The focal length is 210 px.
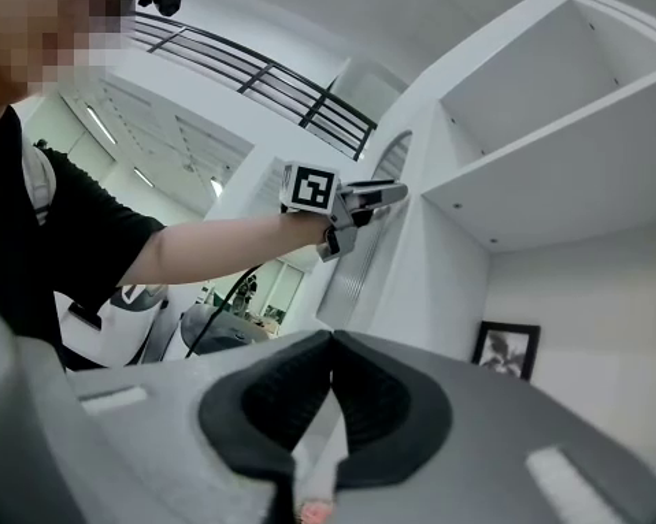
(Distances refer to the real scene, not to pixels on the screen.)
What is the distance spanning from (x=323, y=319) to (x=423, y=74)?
7.819 ft

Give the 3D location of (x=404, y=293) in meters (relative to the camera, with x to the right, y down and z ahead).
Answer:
(0.112, 0.048, 0.295)

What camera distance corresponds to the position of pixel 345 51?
2.339 m

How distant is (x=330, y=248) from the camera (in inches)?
13.32

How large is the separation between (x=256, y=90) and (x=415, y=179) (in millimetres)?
2499

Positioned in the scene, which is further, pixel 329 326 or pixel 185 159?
pixel 185 159

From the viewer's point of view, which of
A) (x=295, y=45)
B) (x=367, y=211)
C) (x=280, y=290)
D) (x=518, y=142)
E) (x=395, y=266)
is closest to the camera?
(x=518, y=142)

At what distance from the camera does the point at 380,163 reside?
55.9cm

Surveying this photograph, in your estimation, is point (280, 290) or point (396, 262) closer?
point (396, 262)

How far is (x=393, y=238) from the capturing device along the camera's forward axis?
0.322m

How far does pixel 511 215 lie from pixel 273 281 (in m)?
6.493

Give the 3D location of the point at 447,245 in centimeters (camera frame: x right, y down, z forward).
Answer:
(21.0, -2.4, 33.4)

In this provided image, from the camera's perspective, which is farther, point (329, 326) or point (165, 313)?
point (165, 313)

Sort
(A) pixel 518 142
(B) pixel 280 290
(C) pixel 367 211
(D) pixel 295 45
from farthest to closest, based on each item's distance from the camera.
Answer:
(B) pixel 280 290 → (D) pixel 295 45 → (C) pixel 367 211 → (A) pixel 518 142

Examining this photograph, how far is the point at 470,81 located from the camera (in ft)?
0.988

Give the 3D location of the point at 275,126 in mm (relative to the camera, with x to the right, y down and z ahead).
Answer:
(-512, -1281, 1683)

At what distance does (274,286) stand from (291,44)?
19.804 ft

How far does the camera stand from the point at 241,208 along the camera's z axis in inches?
62.33

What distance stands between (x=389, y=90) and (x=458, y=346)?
3.988 m

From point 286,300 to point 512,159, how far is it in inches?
262.53

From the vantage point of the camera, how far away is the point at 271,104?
192.0 centimetres

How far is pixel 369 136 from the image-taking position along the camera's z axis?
89.96 inches

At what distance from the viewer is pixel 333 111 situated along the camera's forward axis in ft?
7.089
